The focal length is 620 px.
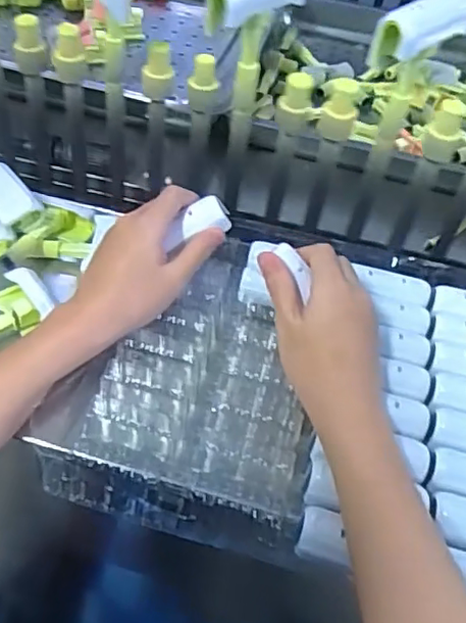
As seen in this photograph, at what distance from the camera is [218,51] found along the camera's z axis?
43.7 centimetres

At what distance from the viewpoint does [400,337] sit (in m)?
0.50

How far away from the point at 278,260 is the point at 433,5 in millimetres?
201

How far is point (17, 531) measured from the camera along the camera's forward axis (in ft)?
1.93

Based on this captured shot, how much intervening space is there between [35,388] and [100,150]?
0.930 feet

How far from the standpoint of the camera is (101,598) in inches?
42.11

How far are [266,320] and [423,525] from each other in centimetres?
21.3

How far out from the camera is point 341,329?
41.7 cm

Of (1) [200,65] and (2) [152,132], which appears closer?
(1) [200,65]

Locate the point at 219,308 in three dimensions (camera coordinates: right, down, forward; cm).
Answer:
(-1.1, -0.2, 51.0)

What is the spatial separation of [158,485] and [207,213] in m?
0.20

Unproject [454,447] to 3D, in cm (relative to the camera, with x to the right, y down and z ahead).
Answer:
(15.2, 9.3, 44.4)

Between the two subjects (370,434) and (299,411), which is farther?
(299,411)

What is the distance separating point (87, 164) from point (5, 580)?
45.5 cm

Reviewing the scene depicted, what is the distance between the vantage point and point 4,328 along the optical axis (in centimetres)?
47.6

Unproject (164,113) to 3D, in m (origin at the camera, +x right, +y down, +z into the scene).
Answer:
(-0.067, -0.195, 0.593)

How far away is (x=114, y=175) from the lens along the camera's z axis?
60.8 centimetres

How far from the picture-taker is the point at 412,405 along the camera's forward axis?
46.2cm

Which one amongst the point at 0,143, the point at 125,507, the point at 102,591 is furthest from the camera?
the point at 102,591

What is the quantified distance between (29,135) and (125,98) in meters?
0.11

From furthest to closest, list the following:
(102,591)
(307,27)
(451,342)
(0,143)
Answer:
(102,591), (307,27), (0,143), (451,342)

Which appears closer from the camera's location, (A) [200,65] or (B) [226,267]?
(A) [200,65]

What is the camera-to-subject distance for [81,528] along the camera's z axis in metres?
0.57
